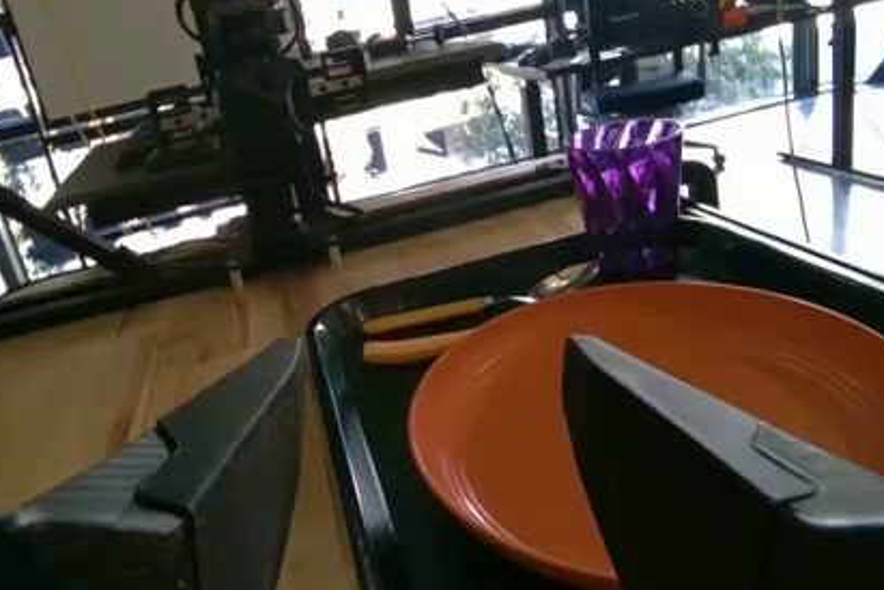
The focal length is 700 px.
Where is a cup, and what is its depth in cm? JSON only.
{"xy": [622, 188], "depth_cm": 56.5}
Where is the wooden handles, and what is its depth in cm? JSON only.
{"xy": [414, 317], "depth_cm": 56.5}
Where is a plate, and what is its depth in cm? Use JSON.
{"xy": [816, 373], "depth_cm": 37.0}
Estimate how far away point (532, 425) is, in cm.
40.3
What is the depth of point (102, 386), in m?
0.582
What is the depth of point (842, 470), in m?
0.065
